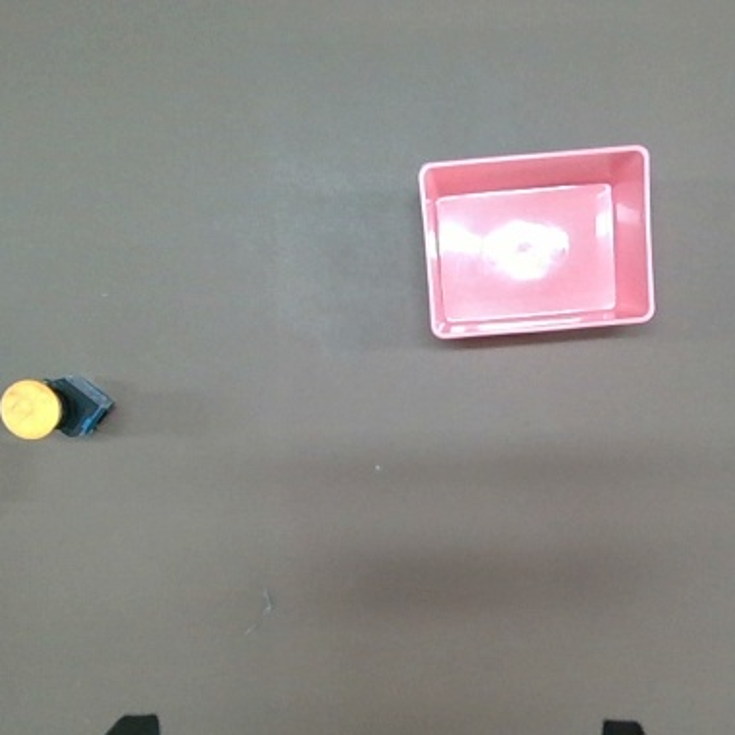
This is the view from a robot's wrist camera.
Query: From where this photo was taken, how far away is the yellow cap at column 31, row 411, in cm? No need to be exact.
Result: The camera sees the yellow cap at column 31, row 411 at a depth of 48 cm.
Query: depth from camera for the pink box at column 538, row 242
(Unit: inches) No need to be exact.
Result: The z-distance from the camera to the pink box at column 538, row 242 is 21 in.
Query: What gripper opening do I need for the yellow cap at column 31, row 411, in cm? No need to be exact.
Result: A gripper closing on the yellow cap at column 31, row 411 needs an opening of about 4 cm.
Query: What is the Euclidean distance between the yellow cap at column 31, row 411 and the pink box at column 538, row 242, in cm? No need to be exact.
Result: A string stretched from the yellow cap at column 31, row 411 to the pink box at column 538, row 242 would measure 36 cm.
